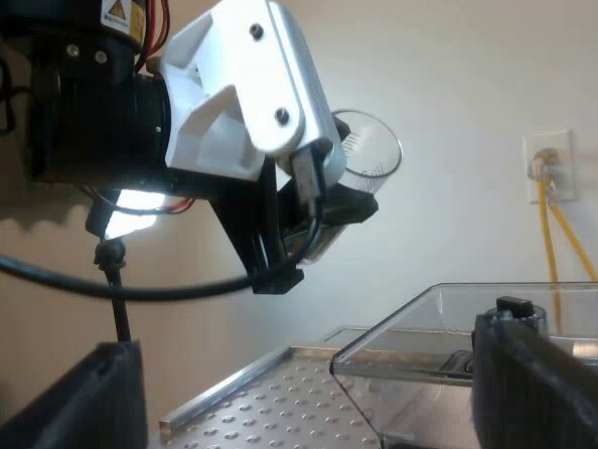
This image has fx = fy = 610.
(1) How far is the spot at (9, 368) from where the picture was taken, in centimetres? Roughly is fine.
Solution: About 217 cm from the camera.
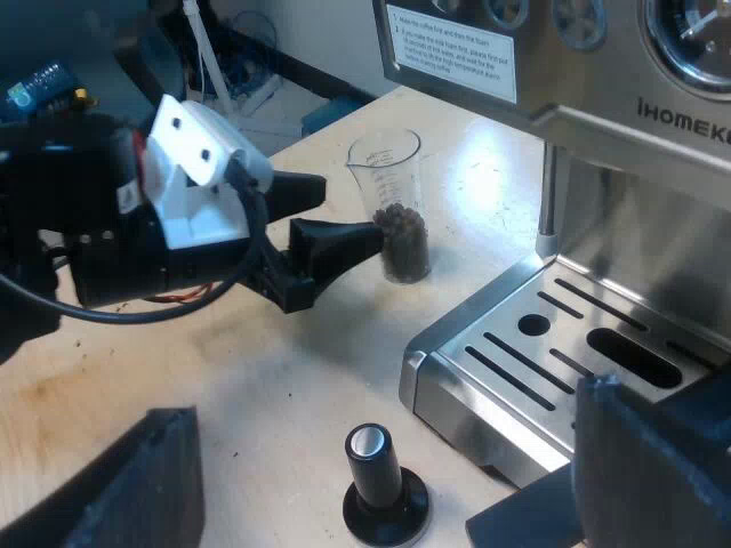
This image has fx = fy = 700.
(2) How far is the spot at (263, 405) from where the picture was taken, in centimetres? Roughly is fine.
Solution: About 48 cm from the camera.
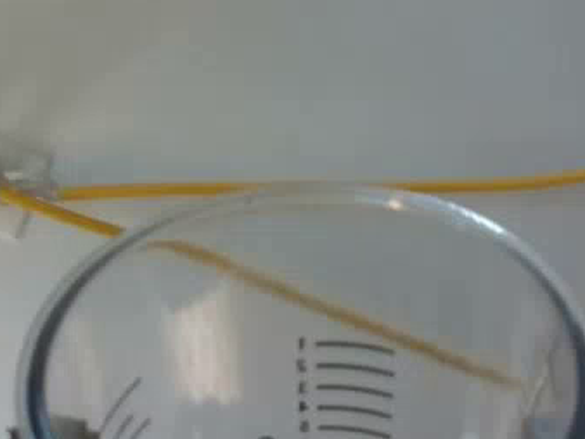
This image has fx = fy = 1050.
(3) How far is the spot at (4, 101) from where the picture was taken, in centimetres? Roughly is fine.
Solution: About 85 cm from the camera.
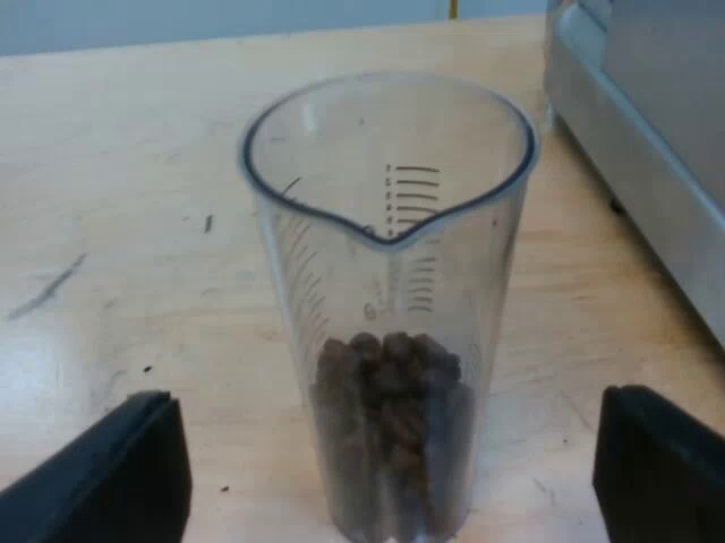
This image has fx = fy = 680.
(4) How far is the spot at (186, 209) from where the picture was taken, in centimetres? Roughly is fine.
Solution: About 31 cm from the camera.
